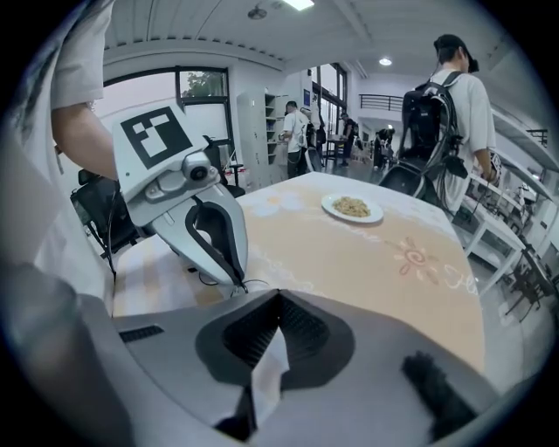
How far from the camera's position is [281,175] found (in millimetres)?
2785

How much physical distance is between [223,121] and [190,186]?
2.97 meters

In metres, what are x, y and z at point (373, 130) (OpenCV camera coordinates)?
(2.986, -3.124, 3.261)

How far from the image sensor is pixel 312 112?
2.73 m

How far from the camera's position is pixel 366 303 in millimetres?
123

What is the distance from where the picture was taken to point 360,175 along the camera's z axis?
290.8 cm

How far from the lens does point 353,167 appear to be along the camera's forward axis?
3532mm

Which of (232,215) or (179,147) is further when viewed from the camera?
(232,215)

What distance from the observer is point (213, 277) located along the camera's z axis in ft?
0.38

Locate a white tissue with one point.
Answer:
(267, 371)

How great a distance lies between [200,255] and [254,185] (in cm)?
254.8

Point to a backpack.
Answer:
(440, 95)

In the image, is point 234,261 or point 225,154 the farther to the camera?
point 225,154

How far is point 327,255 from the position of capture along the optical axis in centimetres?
18.9

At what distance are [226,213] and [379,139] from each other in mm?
4848

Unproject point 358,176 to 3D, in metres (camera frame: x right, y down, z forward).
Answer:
(1.815, -1.157, 2.794)

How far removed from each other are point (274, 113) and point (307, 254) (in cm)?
281.3

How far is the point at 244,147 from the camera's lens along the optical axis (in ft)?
7.17

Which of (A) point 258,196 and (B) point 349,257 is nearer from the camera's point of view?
(B) point 349,257
